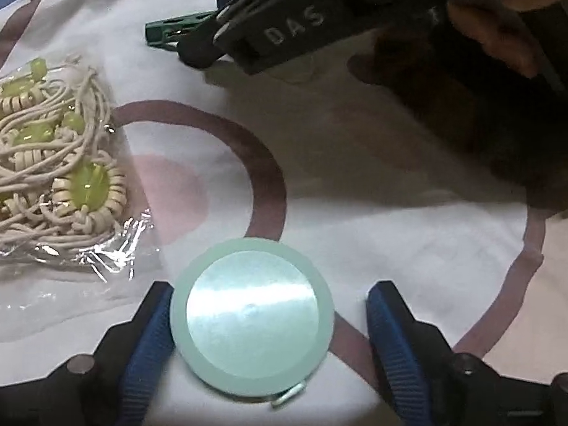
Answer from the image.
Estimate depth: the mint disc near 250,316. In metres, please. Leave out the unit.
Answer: 0.106
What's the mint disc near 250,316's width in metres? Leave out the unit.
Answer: 0.049
